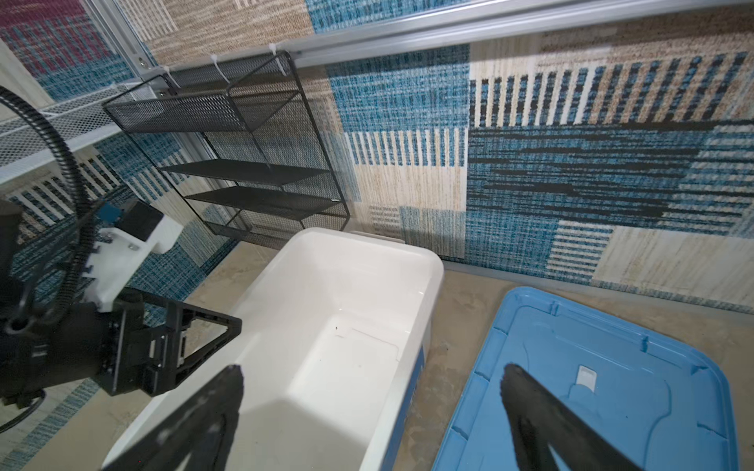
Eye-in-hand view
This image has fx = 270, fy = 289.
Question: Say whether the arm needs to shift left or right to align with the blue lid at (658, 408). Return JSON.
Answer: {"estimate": "right"}

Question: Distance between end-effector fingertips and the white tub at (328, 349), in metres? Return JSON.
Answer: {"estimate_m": 0.392}

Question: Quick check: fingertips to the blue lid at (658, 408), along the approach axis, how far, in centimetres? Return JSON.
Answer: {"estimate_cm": 12.7}

